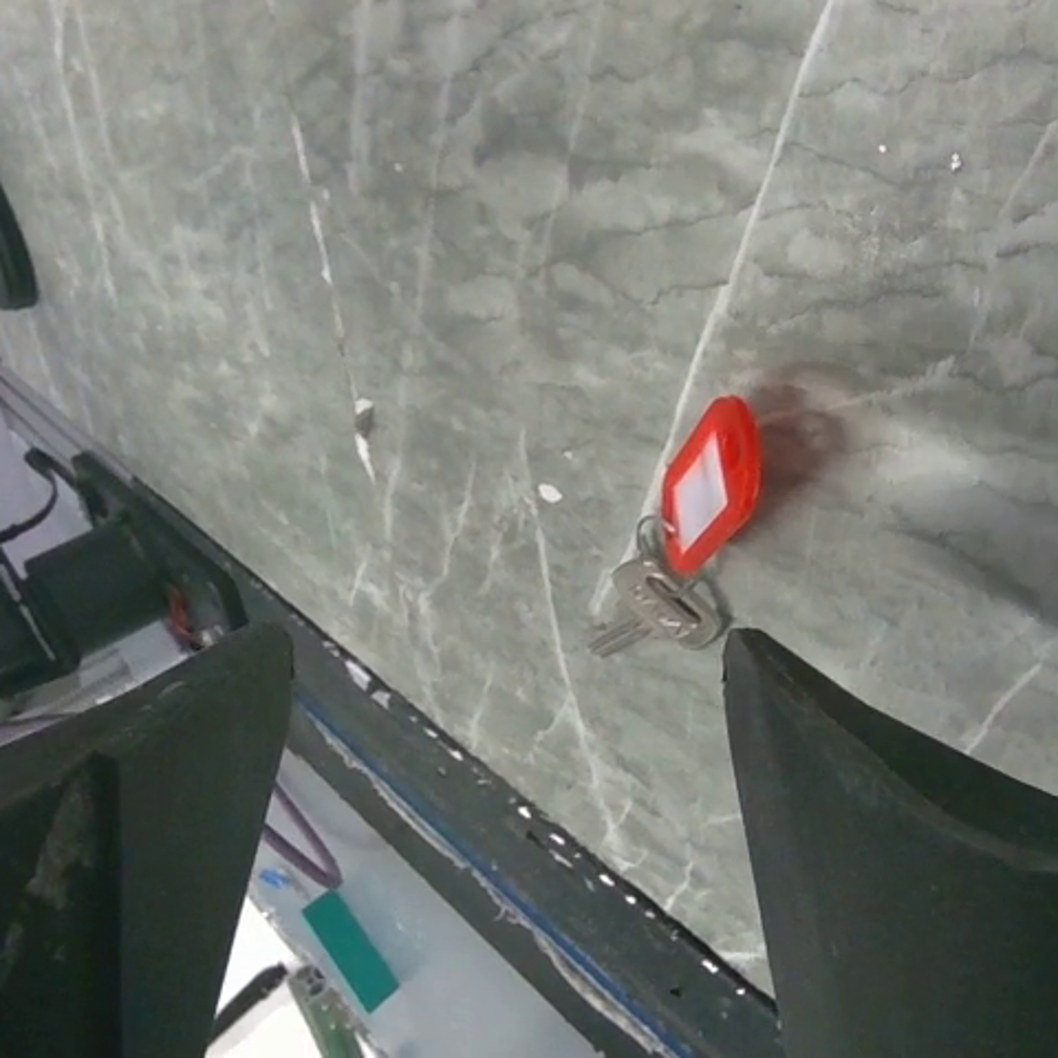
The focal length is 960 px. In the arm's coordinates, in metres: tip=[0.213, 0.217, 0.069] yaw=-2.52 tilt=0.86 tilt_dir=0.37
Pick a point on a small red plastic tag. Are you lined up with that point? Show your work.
Small red plastic tag: pixel (713, 474)
Going straight down, the gripper lands at: (699, 522)
Gap right in the image ≈ 0.001 m
Gap up in the image ≈ 0.010 m
Image right, in the arm's axes = (cos(yaw), sin(yaw)) = (cos(-2.52), sin(-2.52)) = (-0.813, -0.582)
Image up, in the arm's axes = (-sin(yaw), cos(yaw)) = (0.582, -0.813)
Move = gap right × image right + gap up × image up = 0.001 × (-0.813, -0.582) + 0.010 × (0.582, -0.813) = (0.005, -0.009) m
Goal = tip + move = (0.213, 0.217) + (0.005, -0.009) = (0.218, 0.208) m
Distance to move = √(0.005² + (-0.009)²) = 0.010 m
Lined up (within 0.02 m)? 0.010 < 0.02, so yes
